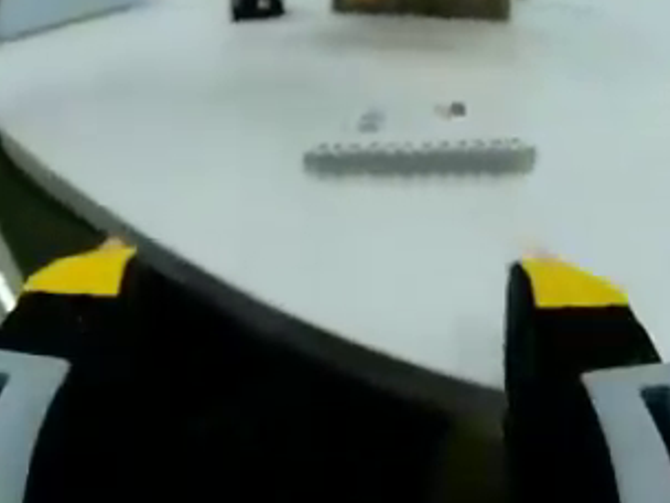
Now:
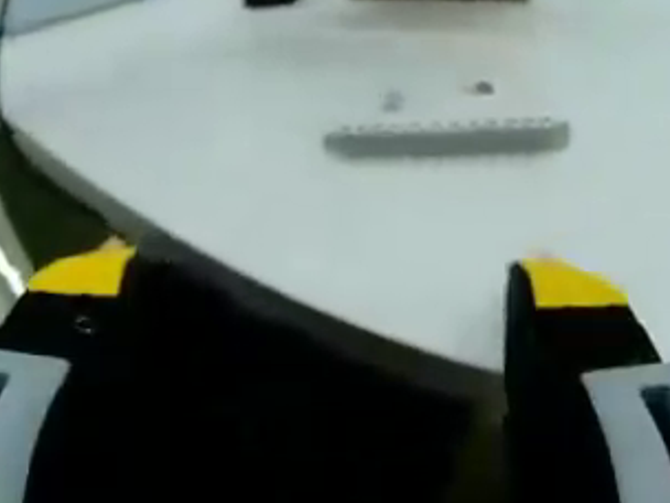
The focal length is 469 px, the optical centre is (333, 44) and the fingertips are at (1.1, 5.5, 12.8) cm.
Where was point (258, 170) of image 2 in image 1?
[244, 186]
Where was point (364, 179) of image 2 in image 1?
[344, 198]
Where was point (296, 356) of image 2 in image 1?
[289, 367]
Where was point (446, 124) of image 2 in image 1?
[421, 145]
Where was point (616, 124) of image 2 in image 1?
[599, 141]
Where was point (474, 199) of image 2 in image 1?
[449, 218]
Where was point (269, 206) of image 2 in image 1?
[255, 221]
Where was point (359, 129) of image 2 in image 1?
[337, 148]
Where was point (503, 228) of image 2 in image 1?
[477, 246]
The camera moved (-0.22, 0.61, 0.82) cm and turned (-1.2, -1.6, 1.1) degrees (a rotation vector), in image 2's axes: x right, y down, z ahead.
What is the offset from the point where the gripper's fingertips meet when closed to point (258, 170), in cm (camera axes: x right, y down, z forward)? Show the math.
Same point in image 1: (244, 186)
Lens distortion: small
With the camera's turn undone = (244, 186) rotated by (1.2, 1.6, -1.1) degrees = (261, 176)
Disparity in y = 176 − 170 = 6 px, too small to triangulate
Depth by eye ≈ 21.0 cm
Right of the camera ≈ -3.5 cm
Down from the camera ≈ 5.9 cm
Offset = (right, down, depth) − fingertips = (-3.5, 5.9, 21.0) − (1.1, 5.5, 12.8) = (-4.6, 0.4, 8.2) cm
If I closed now, would that point be between the fingertips? no
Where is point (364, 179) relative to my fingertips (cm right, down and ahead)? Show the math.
Same point in image 1: (344, 198)
Lens distortion: small
With the camera's turn undone = (344, 198) rotated by (1.2, 1.6, -1.1) degrees = (360, 187)
Disparity in y = 187 − 179 = 8 px, too small to triangulate
Depth by eye ≈ 19.2 cm
Right of the camera ≈ 1.3 cm
Down from the camera ≈ 5.7 cm
Offset = (right, down, depth) − fingertips = (1.3, 5.7, 19.2) − (1.1, 5.5, 12.8) = (0.2, 0.2, 6.4) cm
If I closed now, would that point be between the fingertips? no
